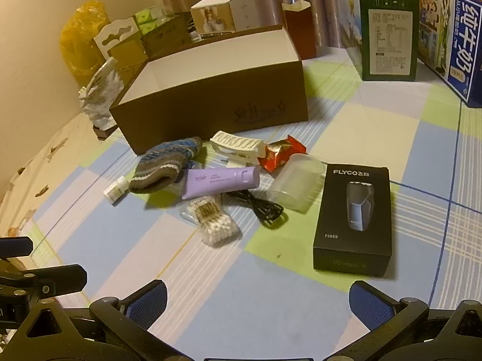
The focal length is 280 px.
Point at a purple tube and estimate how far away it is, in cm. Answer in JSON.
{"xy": [222, 180], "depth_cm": 35.7}
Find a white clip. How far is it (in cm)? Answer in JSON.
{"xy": [237, 147], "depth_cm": 39.8}
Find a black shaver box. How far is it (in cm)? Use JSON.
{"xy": [356, 215], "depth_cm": 28.1}
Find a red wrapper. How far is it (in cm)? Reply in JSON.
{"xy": [281, 152], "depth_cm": 40.0}
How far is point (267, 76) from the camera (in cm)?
39.6
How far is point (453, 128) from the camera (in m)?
0.390
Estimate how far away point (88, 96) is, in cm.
106.8
